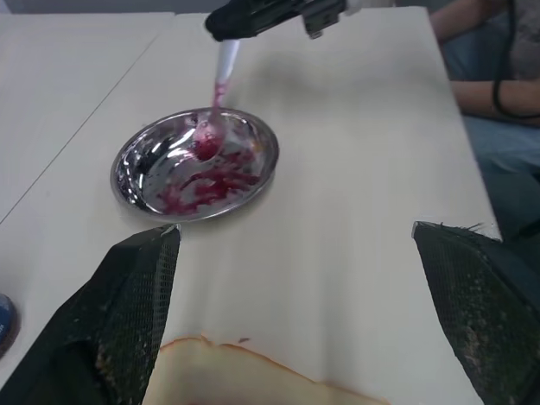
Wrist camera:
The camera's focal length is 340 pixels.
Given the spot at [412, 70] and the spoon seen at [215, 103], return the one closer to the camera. spoon seen at [215, 103]
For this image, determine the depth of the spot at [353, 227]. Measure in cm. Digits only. 25.3
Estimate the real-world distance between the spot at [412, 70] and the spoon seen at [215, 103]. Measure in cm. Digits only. 24.1
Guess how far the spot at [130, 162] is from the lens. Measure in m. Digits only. 0.291
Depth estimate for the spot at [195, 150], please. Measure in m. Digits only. 0.318
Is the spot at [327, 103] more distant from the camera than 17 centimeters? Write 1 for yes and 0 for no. 1
